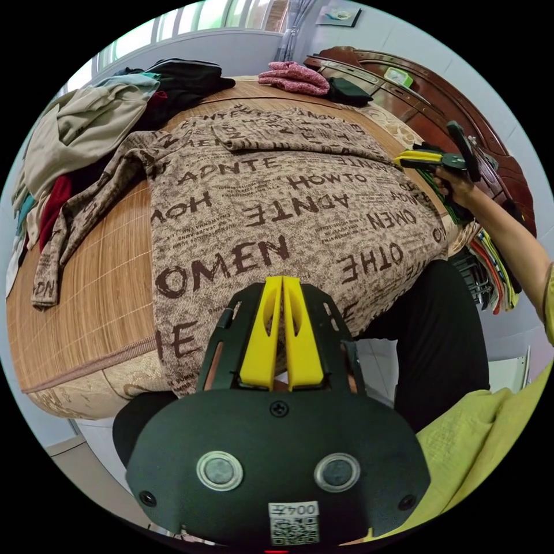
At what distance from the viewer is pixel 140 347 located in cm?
19.1

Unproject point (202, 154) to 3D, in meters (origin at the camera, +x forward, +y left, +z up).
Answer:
(0.323, 0.200, 0.334)

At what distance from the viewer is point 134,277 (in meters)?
0.224

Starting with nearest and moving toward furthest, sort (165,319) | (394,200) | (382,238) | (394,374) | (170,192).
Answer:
(165,319) < (170,192) < (382,238) < (394,200) < (394,374)

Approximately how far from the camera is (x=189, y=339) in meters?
0.205

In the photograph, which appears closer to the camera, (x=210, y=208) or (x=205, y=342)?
(x=205, y=342)

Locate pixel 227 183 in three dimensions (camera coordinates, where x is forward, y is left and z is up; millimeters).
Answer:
(307, 113, 213)

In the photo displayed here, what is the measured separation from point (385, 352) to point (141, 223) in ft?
5.101

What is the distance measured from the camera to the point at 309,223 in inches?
11.76

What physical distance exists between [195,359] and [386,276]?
39.2 cm

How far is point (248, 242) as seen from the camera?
0.874ft

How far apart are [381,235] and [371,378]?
1.138 m

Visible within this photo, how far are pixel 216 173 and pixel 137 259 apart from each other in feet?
0.819

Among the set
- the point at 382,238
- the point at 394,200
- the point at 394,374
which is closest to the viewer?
the point at 382,238

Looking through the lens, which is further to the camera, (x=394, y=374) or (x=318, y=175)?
(x=394, y=374)

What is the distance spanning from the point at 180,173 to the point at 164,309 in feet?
1.029

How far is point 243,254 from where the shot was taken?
0.258 meters

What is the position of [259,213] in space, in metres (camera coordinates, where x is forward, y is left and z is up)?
(0.293, 0.037, 0.129)

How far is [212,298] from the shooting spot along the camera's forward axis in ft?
0.752

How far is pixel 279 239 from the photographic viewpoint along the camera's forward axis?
278 millimetres

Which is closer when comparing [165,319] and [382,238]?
[165,319]

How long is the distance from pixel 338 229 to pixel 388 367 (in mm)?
1308

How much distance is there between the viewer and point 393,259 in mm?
321
